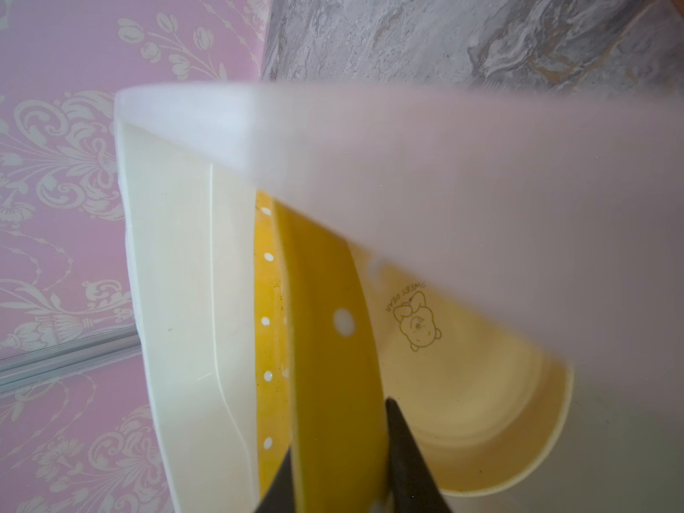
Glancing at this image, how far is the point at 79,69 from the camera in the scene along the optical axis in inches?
12.53

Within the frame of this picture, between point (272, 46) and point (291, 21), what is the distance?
0.160ft

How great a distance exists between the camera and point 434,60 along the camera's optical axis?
0.201 meters

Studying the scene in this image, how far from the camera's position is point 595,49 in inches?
5.37

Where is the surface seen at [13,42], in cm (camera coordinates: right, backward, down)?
(-31.6, -28.4, -19.3)

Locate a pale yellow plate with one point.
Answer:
[470, 400]

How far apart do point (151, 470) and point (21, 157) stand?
0.425 meters

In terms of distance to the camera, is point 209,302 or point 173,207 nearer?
point 173,207

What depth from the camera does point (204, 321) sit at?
23.3cm

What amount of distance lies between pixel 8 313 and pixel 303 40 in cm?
53.8

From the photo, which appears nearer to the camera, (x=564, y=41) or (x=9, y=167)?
(x=564, y=41)

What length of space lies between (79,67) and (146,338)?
305 mm

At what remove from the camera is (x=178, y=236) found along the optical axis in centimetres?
20.2

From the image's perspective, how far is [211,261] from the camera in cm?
22.1

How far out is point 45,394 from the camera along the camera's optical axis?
47.3 centimetres

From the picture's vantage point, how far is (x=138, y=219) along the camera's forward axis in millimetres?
184

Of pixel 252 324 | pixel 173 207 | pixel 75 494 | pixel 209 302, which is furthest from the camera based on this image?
pixel 75 494

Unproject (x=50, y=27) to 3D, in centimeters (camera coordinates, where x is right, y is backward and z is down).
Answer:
(-28.8, -29.0, -21.2)
